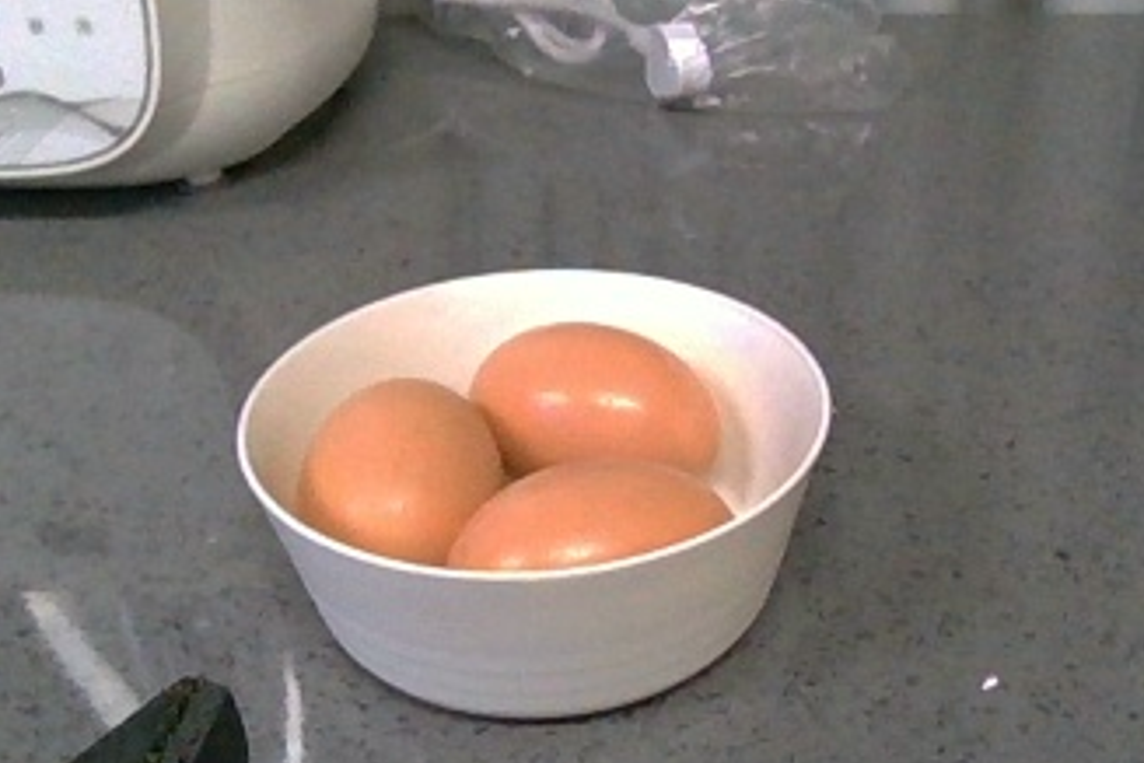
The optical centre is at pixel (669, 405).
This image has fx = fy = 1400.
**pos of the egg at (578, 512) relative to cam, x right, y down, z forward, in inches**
(-0.7, 0.8, 10.0)

